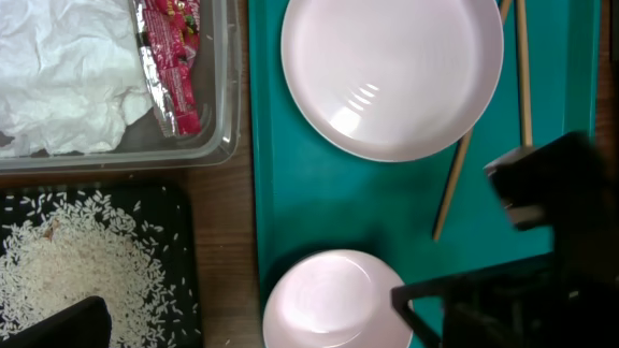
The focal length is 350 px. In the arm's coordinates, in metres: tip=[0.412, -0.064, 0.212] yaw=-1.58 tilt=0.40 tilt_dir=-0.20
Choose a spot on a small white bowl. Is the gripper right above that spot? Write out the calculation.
Small white bowl: at (335, 331)
Going straight down, the gripper lands at: (258, 218)
Gap right in the picture ≈ 0.071 m
Gap up in the picture ≈ -0.105 m
Picture right, in the arm's axes = (cos(yaw), sin(yaw)) = (cos(-1.58), sin(-1.58)) = (-0.009, -1.000)
Picture up, in the arm's axes = (-sin(yaw), cos(yaw)) = (1.000, -0.009)
Move = gap right · picture right + gap up · picture up = 0.071 · (-0.009, -1.000) + (-0.105) · (1.000, -0.009) = (-0.106, -0.070) m
New position = tip + move = (0.412, -0.064) + (-0.106, -0.070) = (0.306, -0.134) m
Distance to move = √((-0.106)² + (-0.070)²) = 0.127 m
Lined up (within 0.02 m)? 0.127 ≥ 0.02, so no
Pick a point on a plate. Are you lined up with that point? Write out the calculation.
Plate: at (392, 59)
Going straight down, the gripper lands at: (258, 218)
Gap right in the picture ≈ 0.116 m
Gap up in the picture ≈ 0.138 m
Picture right, in the arm's axes = (cos(yaw), sin(yaw)) = (cos(-1.58), sin(-1.58)) = (-0.009, -1.000)
Picture up, in the arm's axes = (-sin(yaw), cos(yaw)) = (1.000, -0.009)
Move = gap right · picture right + gap up · picture up = 0.116 · (-0.009, -1.000) + 0.138 · (1.000, -0.009) = (0.137, -0.117) m
New position = tip + move = (0.412, -0.064) + (0.137, -0.117) = (0.549, -0.181) m
Distance to move = √(0.137² + (-0.117)²) = 0.180 m
Lined up (within 0.02 m)? 0.180 ≥ 0.02, so no
